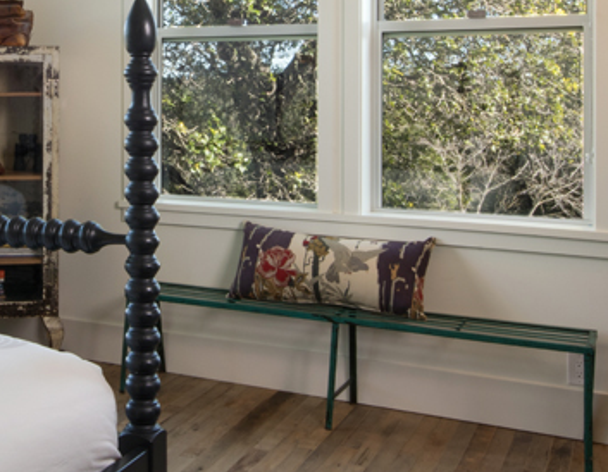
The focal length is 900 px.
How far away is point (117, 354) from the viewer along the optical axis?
13.9 ft

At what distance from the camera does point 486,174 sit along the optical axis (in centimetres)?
362

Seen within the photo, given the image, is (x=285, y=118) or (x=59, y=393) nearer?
(x=59, y=393)

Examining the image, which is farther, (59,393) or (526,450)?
(526,450)

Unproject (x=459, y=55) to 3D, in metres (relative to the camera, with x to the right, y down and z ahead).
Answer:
(0.61, -0.70, 3.63)

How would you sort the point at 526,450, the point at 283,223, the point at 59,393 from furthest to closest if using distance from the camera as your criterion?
the point at 283,223 > the point at 526,450 > the point at 59,393

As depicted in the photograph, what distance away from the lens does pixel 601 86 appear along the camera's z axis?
3.29m

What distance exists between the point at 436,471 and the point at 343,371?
825 mm

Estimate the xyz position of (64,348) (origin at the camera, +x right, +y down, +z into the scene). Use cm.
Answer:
(-117, 55, 432)

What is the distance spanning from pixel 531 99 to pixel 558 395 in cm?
113

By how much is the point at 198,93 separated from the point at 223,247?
72cm

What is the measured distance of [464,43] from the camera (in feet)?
11.9

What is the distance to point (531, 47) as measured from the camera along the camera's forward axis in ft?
11.5

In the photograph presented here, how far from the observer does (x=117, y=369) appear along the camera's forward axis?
4.14 metres

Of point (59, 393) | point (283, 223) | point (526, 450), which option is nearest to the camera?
point (59, 393)

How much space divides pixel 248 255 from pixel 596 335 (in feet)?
4.60

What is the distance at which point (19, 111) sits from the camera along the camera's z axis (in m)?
3.97

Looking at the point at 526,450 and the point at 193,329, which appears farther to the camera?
the point at 193,329

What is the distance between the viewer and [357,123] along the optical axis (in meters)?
3.73

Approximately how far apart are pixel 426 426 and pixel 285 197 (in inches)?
46.4

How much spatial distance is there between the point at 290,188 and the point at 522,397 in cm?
132

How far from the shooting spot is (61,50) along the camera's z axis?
4.31 metres

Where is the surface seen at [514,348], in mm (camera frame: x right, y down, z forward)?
(813, 439, 3508)
